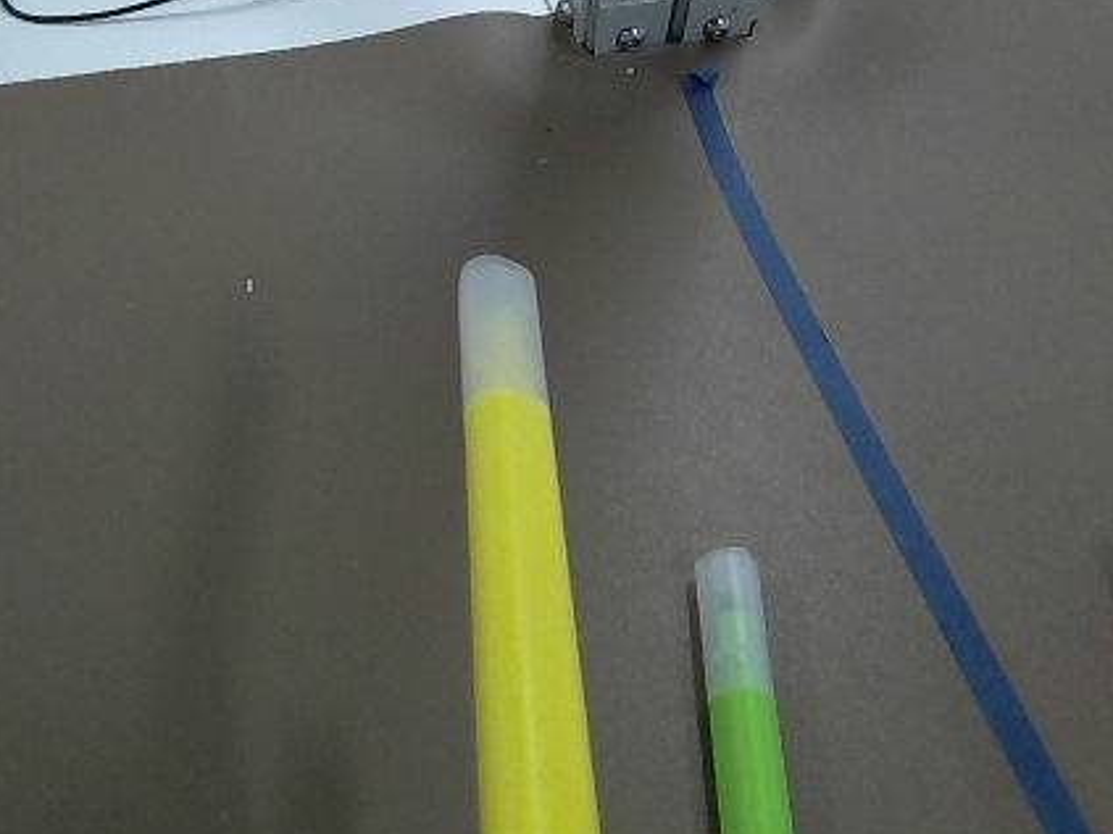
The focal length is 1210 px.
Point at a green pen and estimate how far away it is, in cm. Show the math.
Position in the image: (748, 772)
Endpoints: (711, 735), (776, 726)
Span in pixels = sqrt((776 - 711)^2 + (735 - 726)^2) = 66 px
Actual span ≈ 1.5 cm
Distance = focal length * actual span / span in pixels = 1210 * 1.5 / 66 = 27.5 cm
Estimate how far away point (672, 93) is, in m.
0.429
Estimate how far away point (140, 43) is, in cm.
61.3
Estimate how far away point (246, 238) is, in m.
0.385
